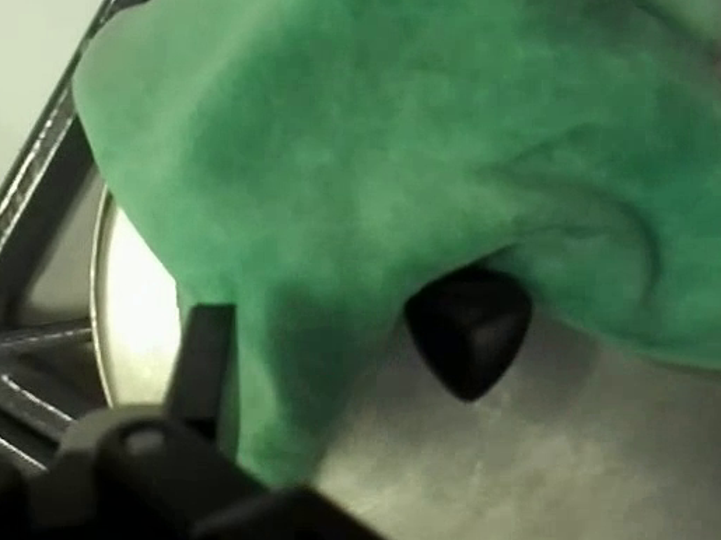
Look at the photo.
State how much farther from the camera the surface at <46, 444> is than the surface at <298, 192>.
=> approx. 13.8 cm
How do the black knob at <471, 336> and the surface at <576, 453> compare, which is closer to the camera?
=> the black knob at <471, 336>
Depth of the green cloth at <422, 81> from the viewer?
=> approx. 17.9 cm
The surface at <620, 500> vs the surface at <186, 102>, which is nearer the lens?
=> the surface at <186, 102>
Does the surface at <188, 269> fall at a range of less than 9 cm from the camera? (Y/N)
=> N
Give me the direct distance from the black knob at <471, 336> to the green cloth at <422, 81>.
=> approx. 4.6 cm
